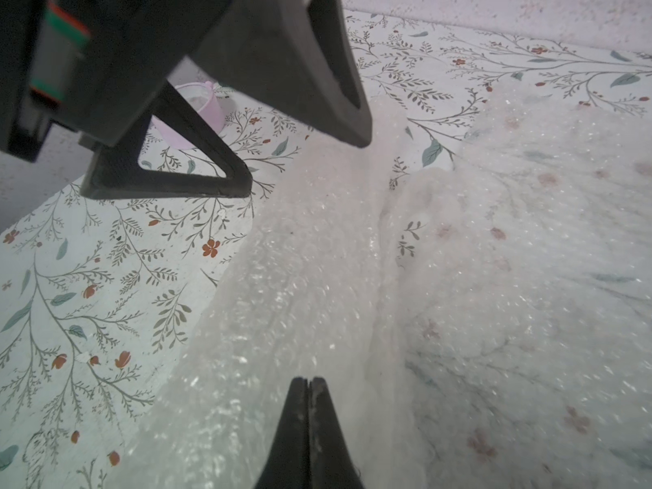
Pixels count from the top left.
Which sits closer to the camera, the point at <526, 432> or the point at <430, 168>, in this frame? That's the point at <526, 432>.
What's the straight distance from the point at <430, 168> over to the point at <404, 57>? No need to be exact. Somewhere around 21 centimeters.
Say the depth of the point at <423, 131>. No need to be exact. It's 30 centimeters away.
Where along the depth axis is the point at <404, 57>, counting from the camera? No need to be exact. I'd say 39 centimeters.
